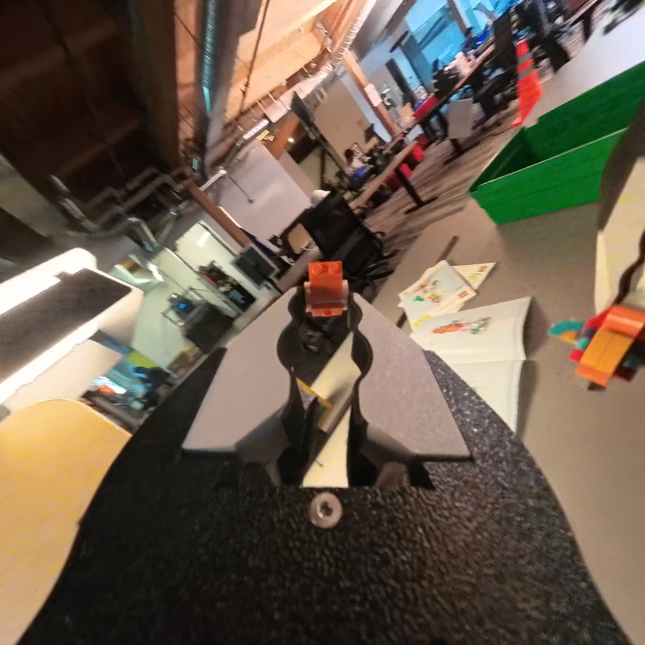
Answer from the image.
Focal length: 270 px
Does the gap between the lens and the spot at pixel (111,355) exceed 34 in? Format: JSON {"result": false}
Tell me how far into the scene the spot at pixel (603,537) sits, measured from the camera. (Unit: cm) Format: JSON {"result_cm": 19.8}
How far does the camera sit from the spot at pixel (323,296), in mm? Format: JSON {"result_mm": 134}
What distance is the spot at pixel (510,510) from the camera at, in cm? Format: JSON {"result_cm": 5.3}
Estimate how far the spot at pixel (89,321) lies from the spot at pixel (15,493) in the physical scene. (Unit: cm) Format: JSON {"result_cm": 20.0}
